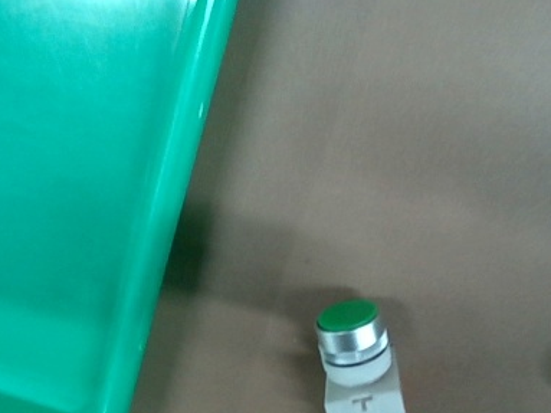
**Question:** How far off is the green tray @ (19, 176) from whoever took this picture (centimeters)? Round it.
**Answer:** 24 cm

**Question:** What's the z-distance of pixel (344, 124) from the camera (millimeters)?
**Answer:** 214 mm

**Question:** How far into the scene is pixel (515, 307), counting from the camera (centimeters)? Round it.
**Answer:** 22 cm

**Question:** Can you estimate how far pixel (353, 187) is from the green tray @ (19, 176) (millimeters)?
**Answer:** 133 mm

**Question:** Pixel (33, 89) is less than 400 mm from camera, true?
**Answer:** Yep

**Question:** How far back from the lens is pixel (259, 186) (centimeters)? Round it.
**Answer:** 22 cm

